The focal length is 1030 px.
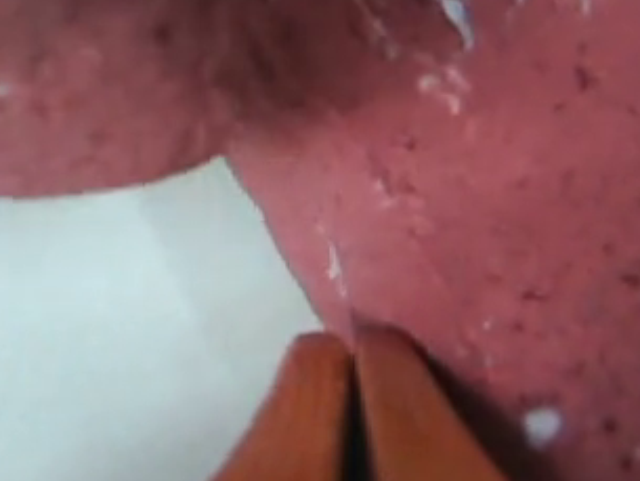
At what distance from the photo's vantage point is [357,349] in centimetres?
11.2

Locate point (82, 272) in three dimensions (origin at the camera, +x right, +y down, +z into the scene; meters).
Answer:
(-0.035, 0.004, 0.154)

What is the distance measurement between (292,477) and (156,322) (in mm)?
71

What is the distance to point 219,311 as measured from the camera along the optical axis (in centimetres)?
15.6

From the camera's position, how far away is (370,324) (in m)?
0.115

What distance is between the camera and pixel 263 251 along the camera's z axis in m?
0.158

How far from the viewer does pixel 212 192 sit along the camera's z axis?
15.9cm

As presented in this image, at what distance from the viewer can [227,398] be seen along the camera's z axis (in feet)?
0.503

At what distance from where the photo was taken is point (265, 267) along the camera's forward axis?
0.158 metres

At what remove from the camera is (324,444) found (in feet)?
0.303

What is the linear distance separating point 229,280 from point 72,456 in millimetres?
33

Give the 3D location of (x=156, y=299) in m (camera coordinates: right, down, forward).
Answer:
(-0.024, 0.009, 0.155)

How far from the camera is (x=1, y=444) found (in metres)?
0.147

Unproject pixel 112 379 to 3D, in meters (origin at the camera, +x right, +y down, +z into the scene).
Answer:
(-0.030, 0.020, 0.151)
